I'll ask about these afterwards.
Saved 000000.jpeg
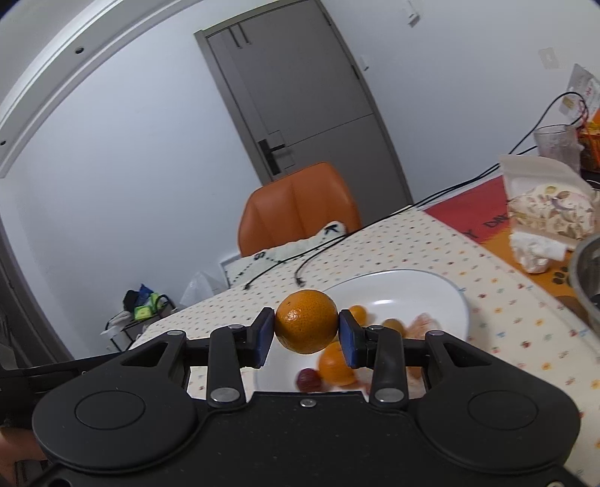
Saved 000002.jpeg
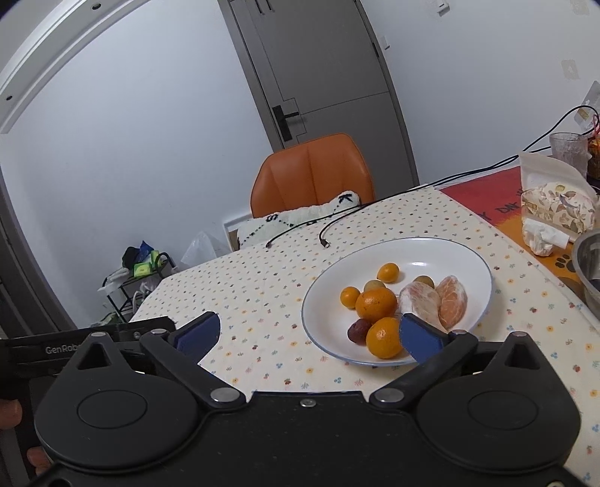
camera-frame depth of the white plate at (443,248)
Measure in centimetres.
31.6
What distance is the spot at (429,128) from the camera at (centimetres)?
135.6
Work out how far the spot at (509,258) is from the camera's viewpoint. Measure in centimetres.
28.9
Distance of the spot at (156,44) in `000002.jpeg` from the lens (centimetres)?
130.8
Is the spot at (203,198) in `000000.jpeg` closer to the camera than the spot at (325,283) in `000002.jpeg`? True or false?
false
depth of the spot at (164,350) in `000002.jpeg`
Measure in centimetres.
7.4
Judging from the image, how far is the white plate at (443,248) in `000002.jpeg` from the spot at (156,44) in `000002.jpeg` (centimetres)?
207.0
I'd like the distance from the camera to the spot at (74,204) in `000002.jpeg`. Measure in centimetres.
167.1
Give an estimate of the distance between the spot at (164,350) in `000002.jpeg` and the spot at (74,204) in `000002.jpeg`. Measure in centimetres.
249.5
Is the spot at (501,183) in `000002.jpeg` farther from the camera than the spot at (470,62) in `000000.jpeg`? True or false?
false
